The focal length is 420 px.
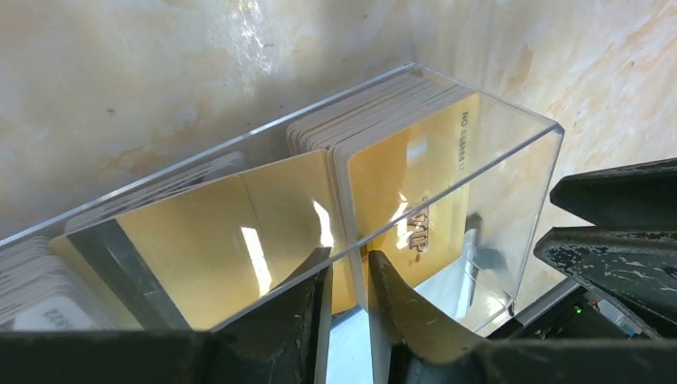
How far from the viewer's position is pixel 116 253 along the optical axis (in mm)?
117

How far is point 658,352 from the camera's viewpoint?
3.2cm

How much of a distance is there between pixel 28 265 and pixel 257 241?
59mm

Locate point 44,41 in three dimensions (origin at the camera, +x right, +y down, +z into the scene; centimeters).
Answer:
(-6.6, -3.4, 9.5)

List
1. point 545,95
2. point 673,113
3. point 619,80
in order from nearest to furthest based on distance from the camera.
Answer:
point 545,95, point 619,80, point 673,113

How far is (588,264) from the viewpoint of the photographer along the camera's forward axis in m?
0.13

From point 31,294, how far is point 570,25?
0.778 ft

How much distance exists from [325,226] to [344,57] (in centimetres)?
5.7

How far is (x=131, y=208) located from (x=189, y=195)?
1.7cm

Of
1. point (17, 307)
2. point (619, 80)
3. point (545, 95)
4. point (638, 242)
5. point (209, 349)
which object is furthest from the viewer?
point (619, 80)

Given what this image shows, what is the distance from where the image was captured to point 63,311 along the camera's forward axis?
9.9 cm

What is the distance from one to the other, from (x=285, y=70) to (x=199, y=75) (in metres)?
0.03

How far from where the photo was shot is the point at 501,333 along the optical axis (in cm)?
41.3

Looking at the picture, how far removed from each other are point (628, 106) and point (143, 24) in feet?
1.03

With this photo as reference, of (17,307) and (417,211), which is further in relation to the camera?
(417,211)

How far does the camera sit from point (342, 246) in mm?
145

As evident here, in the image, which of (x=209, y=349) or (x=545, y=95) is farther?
(x=545, y=95)

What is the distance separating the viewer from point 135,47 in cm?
10.6

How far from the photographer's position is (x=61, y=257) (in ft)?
0.37

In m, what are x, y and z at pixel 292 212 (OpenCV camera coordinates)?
(-0.014, 0.007, 0.132)

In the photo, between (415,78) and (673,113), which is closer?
(415,78)

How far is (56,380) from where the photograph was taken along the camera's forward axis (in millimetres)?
32

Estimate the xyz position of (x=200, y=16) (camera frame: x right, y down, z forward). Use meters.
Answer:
(-0.036, -0.045, 0.111)
